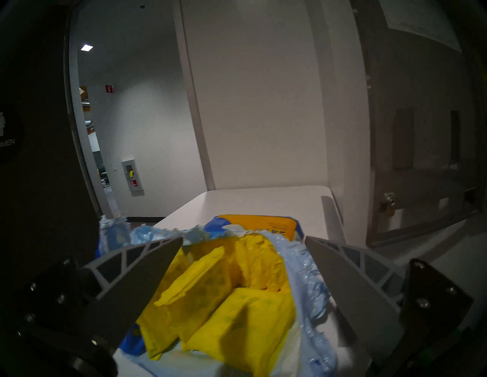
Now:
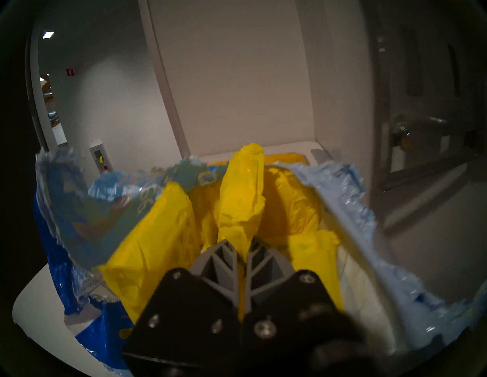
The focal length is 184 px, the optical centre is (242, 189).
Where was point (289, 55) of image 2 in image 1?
[308, 107]
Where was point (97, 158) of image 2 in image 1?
[127, 172]
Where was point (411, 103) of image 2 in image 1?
[399, 176]
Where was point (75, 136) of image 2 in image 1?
[109, 150]
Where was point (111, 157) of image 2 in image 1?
[141, 173]
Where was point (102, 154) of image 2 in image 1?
[133, 169]
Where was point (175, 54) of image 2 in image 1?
[208, 100]
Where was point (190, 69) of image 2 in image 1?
[220, 114]
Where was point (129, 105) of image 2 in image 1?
[162, 128]
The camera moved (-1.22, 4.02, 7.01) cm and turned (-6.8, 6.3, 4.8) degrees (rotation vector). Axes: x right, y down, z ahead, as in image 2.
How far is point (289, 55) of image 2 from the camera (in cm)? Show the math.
In image 1: (308, 107)
Lens distortion: too large to triangulate
Depth by eye ≈ 49.1 cm
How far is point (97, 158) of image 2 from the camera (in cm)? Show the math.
In image 1: (127, 172)
Lens distortion: too large to triangulate
Depth by eye ≈ 262.8 cm
